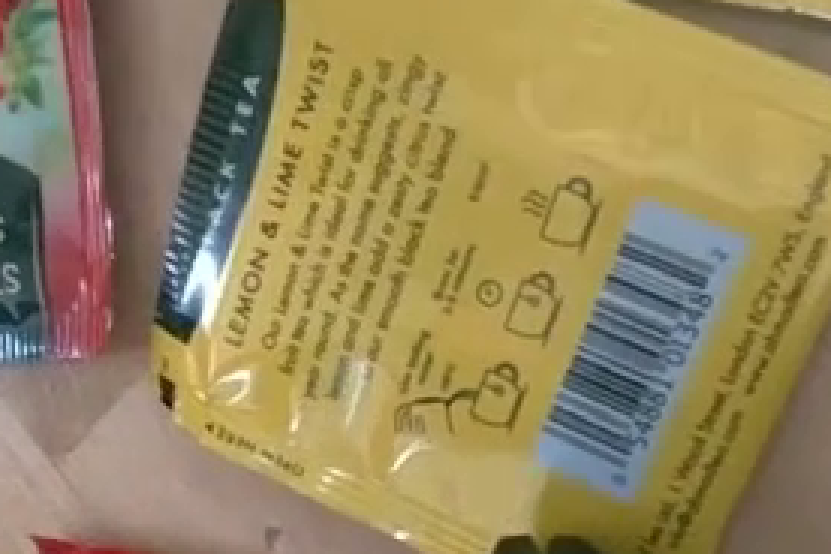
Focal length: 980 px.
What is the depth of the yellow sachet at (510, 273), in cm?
11.4
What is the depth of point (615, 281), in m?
0.104
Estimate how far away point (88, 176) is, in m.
0.129
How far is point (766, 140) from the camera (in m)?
0.097
